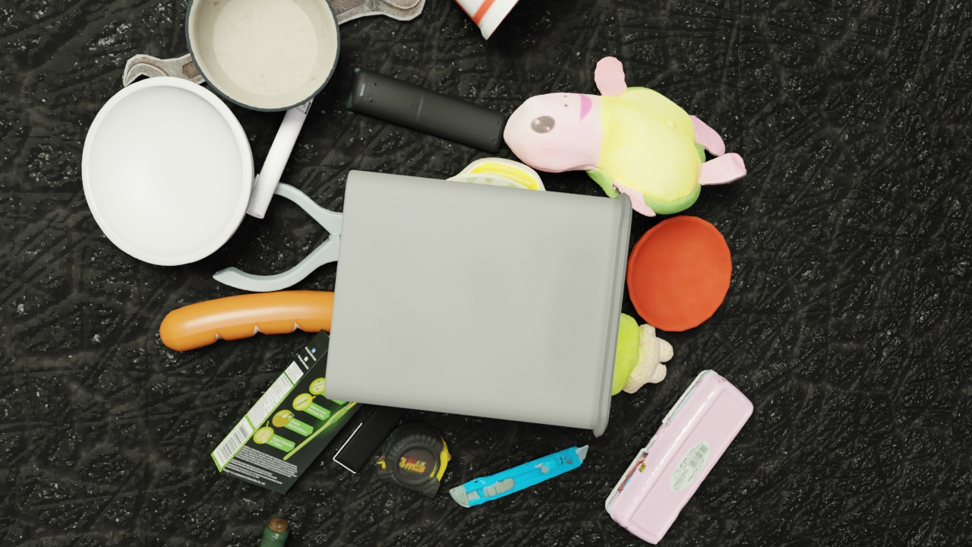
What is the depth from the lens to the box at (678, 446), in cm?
78.4
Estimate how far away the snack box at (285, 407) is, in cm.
64.2
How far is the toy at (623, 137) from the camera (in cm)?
66.8
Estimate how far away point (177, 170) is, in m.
0.554
